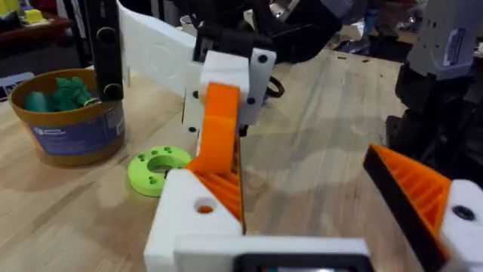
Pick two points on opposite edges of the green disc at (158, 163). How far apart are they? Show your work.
True size: about 8.5 cm
Edges: (135, 190), (173, 146)
Size in pixels = sqrt((173 - 135)^2 + (190 - 146)^2) = 58 px
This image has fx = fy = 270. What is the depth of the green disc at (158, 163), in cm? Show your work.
Depth = focal length * true size / size in pixels = 270 * 8.5 / 58 = 39.6 cm
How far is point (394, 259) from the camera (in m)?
0.316
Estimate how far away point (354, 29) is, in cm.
152.7
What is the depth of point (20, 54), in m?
2.943
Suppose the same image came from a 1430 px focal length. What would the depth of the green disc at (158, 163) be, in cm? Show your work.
Depth = focal length * true size / size in pixels = 1430 * 8.5 / 58 = 209.6 cm
